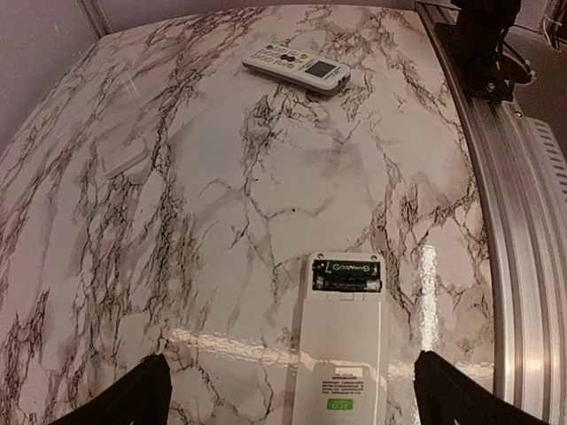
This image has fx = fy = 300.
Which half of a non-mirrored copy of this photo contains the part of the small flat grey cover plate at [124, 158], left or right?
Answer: left
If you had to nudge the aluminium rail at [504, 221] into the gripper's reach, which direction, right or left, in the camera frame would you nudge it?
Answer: left
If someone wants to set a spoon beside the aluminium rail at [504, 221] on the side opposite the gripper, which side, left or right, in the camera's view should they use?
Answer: right
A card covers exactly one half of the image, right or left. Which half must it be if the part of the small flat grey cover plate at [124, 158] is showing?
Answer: right
